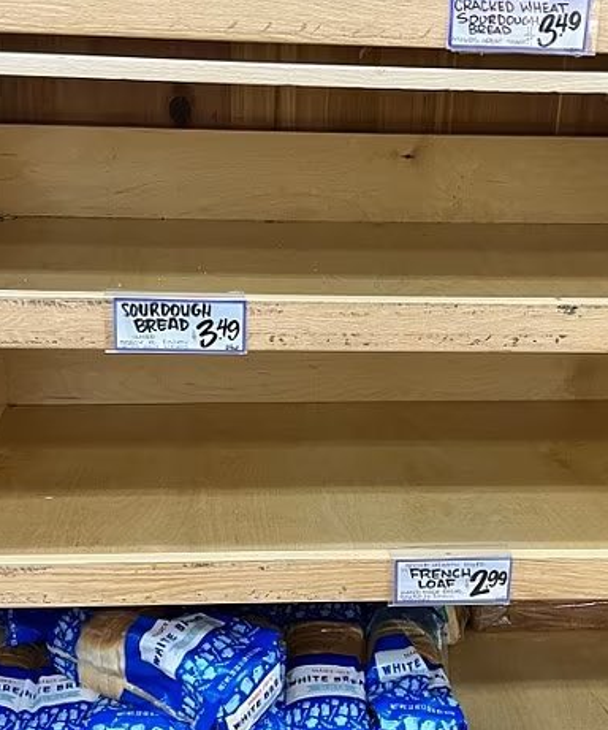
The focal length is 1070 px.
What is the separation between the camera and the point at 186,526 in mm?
1355

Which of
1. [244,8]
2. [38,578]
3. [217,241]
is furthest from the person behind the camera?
[217,241]

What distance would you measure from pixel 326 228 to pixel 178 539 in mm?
507

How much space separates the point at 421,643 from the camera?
1.51 metres

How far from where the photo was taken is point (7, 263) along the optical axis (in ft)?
4.49

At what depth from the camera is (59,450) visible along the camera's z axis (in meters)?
1.55

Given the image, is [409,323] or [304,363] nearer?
[409,323]

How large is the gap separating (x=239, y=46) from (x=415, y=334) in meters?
0.64

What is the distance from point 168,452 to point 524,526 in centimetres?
51

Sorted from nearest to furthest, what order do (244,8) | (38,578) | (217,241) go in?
(244,8)
(38,578)
(217,241)

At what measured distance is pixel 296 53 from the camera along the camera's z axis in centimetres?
161

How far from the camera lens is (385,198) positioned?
5.24 ft

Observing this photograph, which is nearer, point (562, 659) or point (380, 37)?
point (380, 37)

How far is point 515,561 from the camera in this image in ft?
4.22

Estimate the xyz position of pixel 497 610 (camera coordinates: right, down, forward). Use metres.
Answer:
(0.31, 0.39, 1.70)

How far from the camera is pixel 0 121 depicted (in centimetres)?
160

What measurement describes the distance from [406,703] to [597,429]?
536 mm

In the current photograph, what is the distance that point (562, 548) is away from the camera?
1315mm

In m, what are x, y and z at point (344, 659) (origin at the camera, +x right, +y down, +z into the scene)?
(0.06, 0.40, 1.48)

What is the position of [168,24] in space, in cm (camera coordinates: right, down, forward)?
(-13, -33, 103)

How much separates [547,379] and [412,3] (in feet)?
2.79

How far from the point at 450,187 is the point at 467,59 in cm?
20

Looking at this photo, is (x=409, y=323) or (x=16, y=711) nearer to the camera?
(x=409, y=323)
